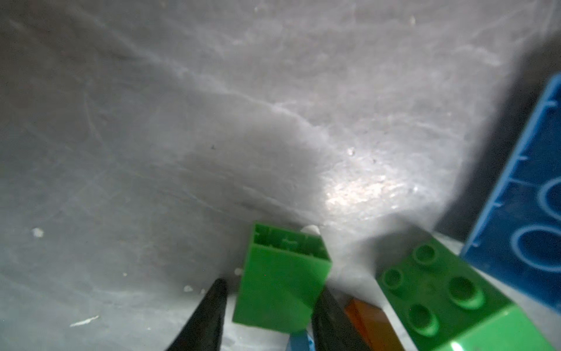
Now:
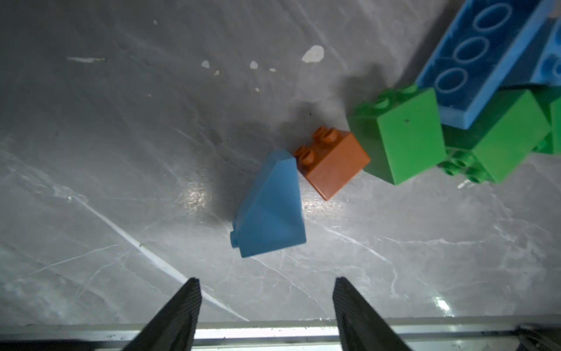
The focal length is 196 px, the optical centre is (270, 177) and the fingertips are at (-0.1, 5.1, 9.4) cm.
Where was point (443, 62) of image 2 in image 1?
[518, 209]
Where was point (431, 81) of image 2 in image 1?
[502, 234]
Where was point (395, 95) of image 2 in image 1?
[448, 312]
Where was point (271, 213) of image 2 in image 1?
out of view
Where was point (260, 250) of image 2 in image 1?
out of view
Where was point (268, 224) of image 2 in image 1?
out of view
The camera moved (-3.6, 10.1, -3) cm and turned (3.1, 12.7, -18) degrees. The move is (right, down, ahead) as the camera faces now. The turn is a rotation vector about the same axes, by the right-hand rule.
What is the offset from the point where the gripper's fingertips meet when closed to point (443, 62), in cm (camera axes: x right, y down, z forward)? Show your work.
Same point in image 1: (518, 209)
Lens distortion: small
With the camera's turn undone = (518, 209) rotated by (-3.1, -12.7, 18) degrees = (414, 268)
Disparity in y = 268 - 62 = 206 px
Pixels from centre = 268 - 177 = 91 px
Depth = (focal length · move down - pixels from centre · move ahead) / disparity = (196 · 10.1 - 91 · (-3)) / 206 = (1979.6 - (-273)) / 206 = 2252.6 / 206 = 10.9 cm
Right of the camera ≈ 9.7 cm
Down from the camera ≈ -6.0 cm
Offset = (right, down, depth) - fingertips = (9.7, -6.0, 10.9) - (-0.1, 5.1, 9.4) = (9.8, -11.1, 1.5) cm
Is that point where the fingertips would close? no
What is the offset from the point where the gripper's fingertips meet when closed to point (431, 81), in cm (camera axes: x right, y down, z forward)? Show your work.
Same point in image 1: (502, 234)
Lens distortion: small
With the camera's turn undone = (502, 234) rotated by (-3.1, -12.7, 18) degrees = (399, 286)
Disparity in y = 286 - 81 = 205 px
Pixels from centre = 286 - 177 = 109 px
Depth = (focal length · move down - pixels from centre · move ahead) / disparity = (196 · 10.1 - 109 · (-3)) / 205 = (1979.6 - (-327)) / 205 = 2306.6 / 205 = 11.3 cm
Right of the camera ≈ 9.3 cm
Down from the camera ≈ -5.2 cm
Offset = (right, down, depth) - fingertips = (9.3, -5.2, 11.3) - (-0.1, 5.1, 9.4) = (9.4, -10.3, 1.9) cm
Is that point where the fingertips would close? no
